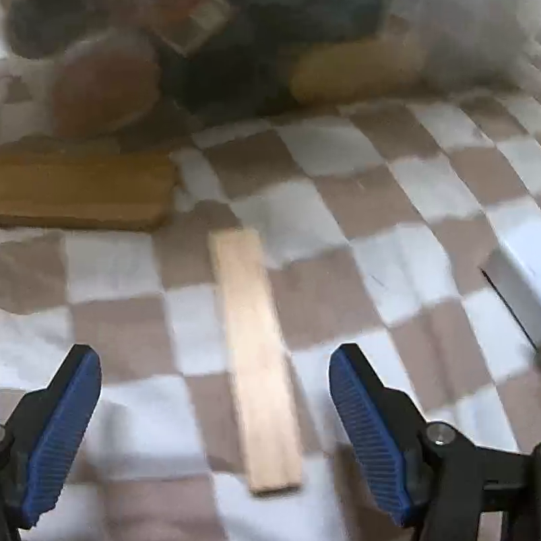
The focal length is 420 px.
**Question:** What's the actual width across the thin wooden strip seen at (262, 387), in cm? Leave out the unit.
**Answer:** 1.8

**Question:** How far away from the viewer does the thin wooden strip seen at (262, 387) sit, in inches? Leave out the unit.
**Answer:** 4.9

